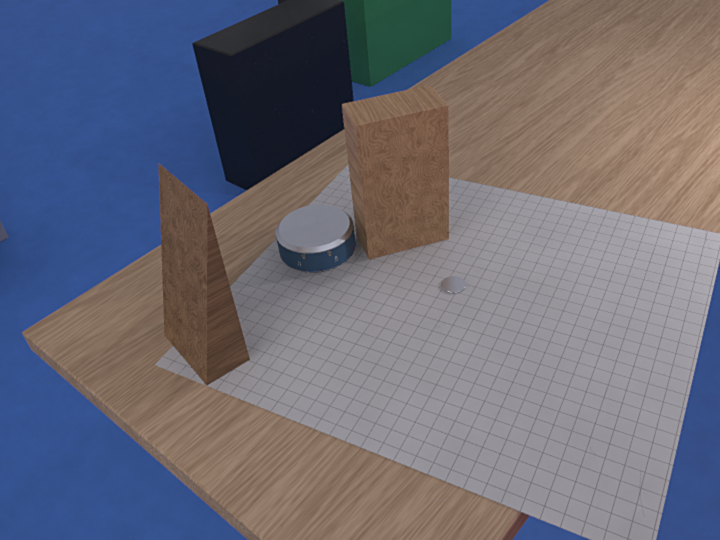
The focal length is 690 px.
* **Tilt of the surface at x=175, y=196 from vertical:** 15 deg
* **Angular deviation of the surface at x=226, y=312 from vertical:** 0 deg
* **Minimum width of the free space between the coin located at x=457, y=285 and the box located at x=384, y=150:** 6.0 cm
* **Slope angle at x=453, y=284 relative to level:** 0 deg
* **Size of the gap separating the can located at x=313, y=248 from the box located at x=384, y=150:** 0.5 cm
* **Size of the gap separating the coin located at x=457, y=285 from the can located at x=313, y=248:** 10.5 cm
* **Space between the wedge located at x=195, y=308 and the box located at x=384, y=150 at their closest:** 17.3 cm
